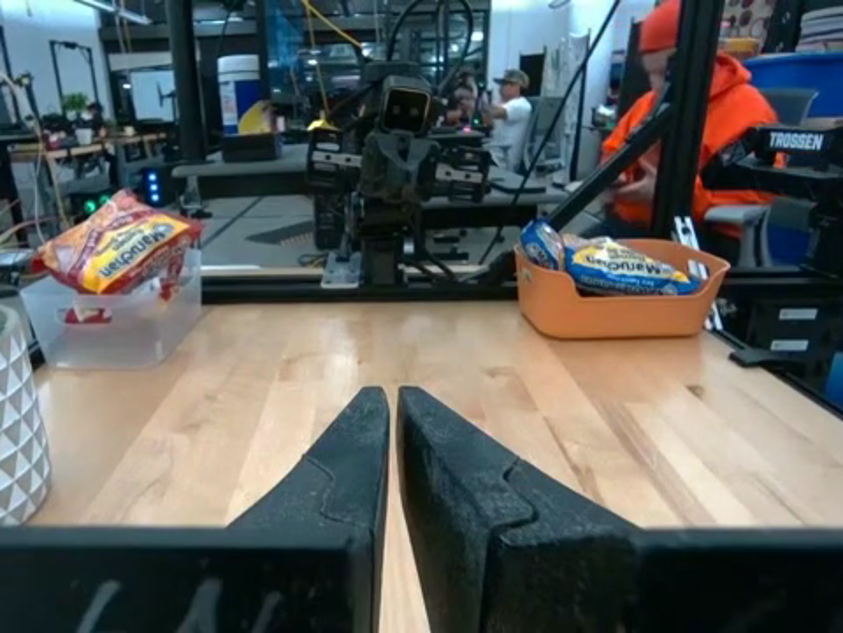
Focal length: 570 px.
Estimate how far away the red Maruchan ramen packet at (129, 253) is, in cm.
57.5
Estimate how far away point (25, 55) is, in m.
4.75
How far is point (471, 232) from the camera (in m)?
1.17
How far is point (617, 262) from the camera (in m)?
0.61
